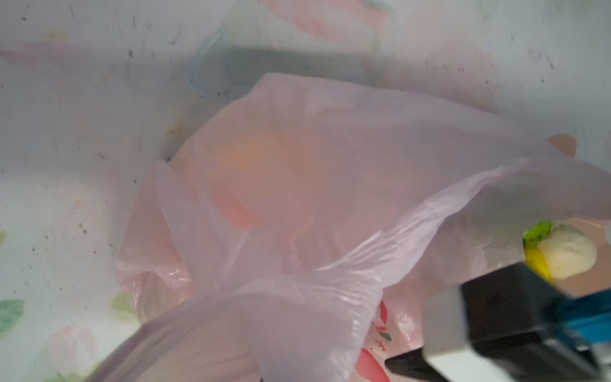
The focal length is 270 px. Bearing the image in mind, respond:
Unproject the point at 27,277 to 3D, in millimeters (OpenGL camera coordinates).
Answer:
(-250, -71, -216)

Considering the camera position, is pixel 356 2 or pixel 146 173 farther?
pixel 356 2

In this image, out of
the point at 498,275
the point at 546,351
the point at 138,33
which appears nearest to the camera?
the point at 546,351

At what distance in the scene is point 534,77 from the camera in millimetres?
474

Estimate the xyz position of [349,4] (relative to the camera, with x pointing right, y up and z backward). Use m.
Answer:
(0.052, 0.216, -0.371)

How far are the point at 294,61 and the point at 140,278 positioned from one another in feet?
0.905

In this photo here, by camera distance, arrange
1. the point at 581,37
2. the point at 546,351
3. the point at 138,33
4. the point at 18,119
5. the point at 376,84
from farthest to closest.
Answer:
1. the point at 581,37
2. the point at 376,84
3. the point at 138,33
4. the point at 18,119
5. the point at 546,351

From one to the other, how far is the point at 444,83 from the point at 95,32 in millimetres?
420

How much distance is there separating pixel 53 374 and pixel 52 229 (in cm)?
12.3

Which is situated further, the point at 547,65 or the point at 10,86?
the point at 547,65

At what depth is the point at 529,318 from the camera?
0.103 metres

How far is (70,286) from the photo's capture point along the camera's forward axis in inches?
8.92

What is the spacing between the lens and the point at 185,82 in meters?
0.287

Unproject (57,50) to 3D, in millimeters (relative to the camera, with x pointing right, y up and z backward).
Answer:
(-238, 126, -251)

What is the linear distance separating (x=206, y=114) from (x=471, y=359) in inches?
11.17

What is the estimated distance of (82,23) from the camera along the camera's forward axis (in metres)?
0.261

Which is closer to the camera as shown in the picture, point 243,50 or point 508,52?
point 243,50

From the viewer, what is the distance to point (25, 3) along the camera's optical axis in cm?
24.7

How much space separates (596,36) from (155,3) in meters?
0.682

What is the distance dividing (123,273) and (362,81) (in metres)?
0.337

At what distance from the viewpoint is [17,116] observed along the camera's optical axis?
0.759 feet

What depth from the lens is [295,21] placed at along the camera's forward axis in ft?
1.121

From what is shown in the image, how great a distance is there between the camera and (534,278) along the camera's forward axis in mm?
118
